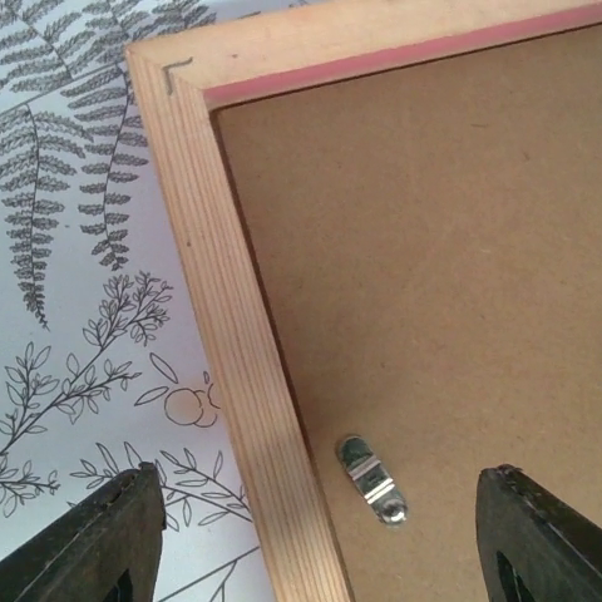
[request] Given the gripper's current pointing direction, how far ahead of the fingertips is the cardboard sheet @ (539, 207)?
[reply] 7.0 centimeters
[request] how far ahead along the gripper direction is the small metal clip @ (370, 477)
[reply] 2.6 centimeters
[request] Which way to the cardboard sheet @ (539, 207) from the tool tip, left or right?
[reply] right
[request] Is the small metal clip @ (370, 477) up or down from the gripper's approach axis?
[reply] down
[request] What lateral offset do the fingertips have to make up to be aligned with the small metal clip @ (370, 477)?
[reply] 1.2 centimeters to the right
